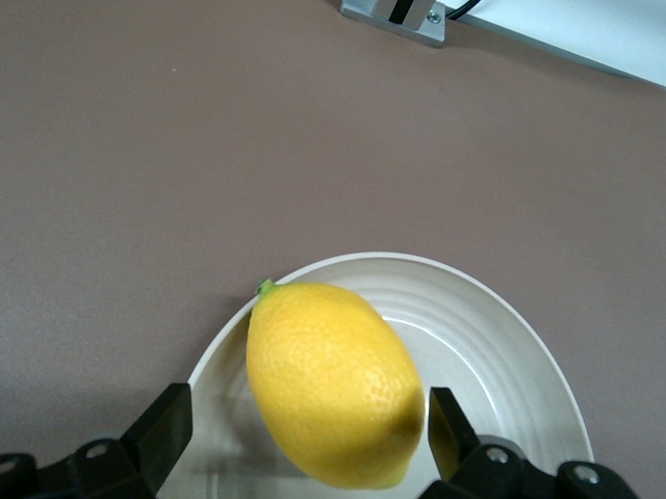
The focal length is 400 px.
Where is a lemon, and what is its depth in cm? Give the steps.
Location: (336, 387)
Edges: (249, 382), (423, 389)
Span in pixels = √((423 - 249)² + (389 - 382)²) = 174 px
Physical span ≈ 6.1 cm
Depth = focal length × physical span / span in pixels = 400 × 6.1 / 174 = 14.0 cm
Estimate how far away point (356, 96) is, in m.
0.259
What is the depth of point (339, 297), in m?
0.152
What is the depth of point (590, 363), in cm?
23.8
